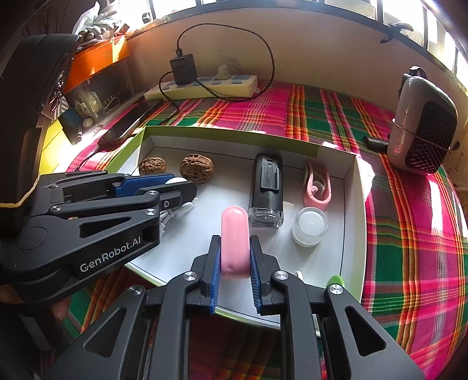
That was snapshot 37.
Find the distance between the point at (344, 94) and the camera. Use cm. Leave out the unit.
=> 30.6
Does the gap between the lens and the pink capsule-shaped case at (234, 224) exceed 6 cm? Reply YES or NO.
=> YES
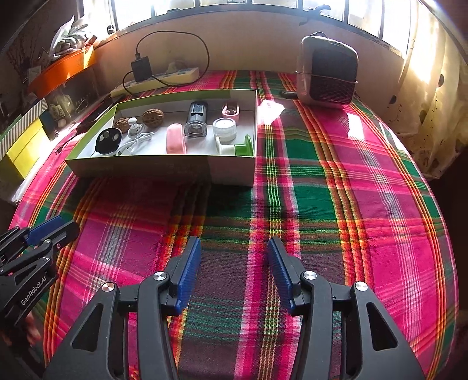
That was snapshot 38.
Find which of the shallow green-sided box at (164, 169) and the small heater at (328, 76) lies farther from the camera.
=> small heater
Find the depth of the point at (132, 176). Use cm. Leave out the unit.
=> 16.7
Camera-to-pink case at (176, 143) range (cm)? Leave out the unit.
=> 16.9
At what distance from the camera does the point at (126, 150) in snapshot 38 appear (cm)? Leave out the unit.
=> 18.6
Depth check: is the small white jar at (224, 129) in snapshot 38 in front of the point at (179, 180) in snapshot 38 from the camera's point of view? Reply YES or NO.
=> NO
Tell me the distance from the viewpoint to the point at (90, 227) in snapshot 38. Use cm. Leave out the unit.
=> 13.8
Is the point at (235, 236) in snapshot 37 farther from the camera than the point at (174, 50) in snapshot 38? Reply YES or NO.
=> NO
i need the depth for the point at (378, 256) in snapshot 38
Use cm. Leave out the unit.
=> 11.1
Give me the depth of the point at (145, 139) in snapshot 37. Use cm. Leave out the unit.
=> 20.3
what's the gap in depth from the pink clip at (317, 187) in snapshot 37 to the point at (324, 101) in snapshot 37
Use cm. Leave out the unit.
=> 13.7
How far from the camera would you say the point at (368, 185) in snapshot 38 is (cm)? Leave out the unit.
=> 15.8
